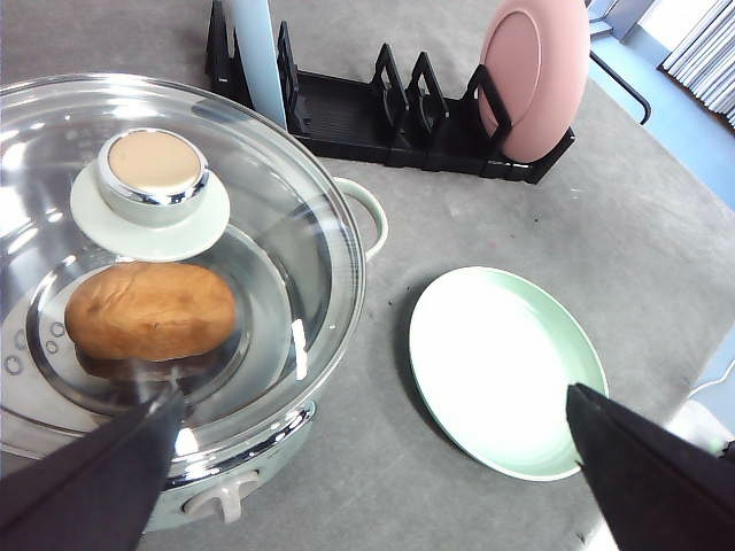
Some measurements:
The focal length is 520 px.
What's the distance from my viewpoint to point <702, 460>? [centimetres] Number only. 8.1
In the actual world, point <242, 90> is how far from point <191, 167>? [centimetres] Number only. 26.7
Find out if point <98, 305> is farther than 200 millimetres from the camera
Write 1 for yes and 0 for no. 1
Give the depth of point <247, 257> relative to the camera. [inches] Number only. 16.1
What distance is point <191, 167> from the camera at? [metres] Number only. 0.245
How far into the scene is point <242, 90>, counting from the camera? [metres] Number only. 0.481
